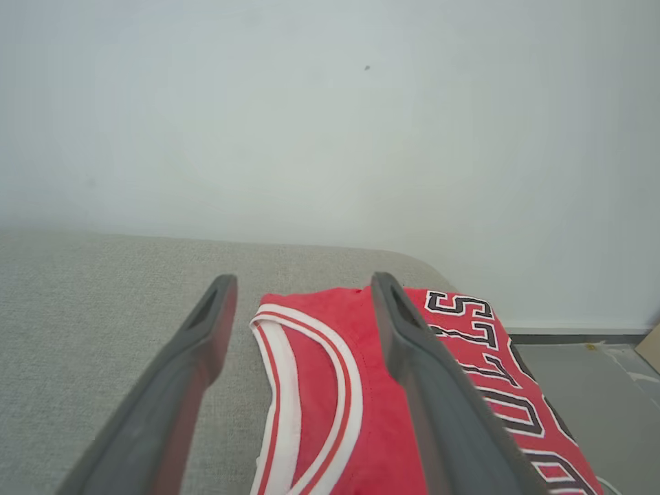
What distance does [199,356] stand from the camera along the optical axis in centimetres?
7.6

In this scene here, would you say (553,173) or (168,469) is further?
(553,173)

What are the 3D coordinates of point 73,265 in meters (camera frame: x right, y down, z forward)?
(-0.251, 0.017, 0.315)

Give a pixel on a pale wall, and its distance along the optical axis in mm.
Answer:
(315, 137), 510 mm

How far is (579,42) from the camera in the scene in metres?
0.503

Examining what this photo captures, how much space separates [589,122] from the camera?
57.1 cm

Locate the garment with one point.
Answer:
(377, 426)

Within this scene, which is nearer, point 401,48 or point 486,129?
point 401,48

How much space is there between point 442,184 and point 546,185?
0.200 m

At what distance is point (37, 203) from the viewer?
48.7cm

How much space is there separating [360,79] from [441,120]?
0.140 m

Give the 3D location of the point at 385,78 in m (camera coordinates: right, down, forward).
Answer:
(0.076, -0.233, 0.486)

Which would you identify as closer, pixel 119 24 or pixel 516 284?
pixel 119 24

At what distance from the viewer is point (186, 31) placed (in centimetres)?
41.8

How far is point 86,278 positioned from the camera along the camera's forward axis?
301 millimetres

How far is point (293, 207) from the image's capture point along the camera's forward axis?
0.557 m

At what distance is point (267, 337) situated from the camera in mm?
246

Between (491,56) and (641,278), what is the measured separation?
26.30 inches

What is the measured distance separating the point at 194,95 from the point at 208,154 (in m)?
0.077
